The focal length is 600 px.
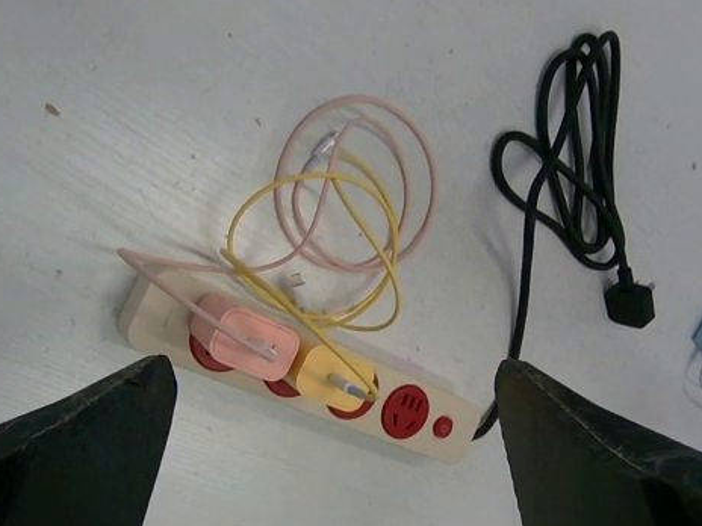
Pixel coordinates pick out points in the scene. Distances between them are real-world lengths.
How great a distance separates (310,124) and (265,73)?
3.9 centimetres

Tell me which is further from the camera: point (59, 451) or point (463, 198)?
point (463, 198)

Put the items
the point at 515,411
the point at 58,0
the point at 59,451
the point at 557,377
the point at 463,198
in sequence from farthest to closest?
the point at 557,377 > the point at 463,198 > the point at 58,0 > the point at 515,411 > the point at 59,451

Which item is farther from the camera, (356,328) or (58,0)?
(356,328)

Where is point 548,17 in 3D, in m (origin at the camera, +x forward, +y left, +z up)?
(0.447, -0.145, 0.180)

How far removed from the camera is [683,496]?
64mm

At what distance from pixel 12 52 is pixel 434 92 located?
0.811 ft

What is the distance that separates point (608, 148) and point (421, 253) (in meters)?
0.20

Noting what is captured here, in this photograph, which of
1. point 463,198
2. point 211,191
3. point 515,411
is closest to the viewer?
point 515,411

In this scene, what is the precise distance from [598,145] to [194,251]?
12.93 inches

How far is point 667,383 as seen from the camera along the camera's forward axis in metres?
0.57

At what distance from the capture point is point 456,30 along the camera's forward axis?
1.342ft

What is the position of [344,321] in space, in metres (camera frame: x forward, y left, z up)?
(0.379, 0.004, -0.038)

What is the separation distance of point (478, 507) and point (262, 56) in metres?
0.37

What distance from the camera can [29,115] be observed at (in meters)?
0.29

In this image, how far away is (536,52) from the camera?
1.462ft

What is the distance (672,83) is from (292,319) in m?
0.40

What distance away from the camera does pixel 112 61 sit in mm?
308

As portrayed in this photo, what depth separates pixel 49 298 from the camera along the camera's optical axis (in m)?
0.30

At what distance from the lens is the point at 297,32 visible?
1.163 feet

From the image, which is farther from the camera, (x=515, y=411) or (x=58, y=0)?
(x=58, y=0)

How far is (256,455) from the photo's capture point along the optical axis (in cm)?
36.8

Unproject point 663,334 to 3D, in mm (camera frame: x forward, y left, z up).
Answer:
(562, -300, -69)
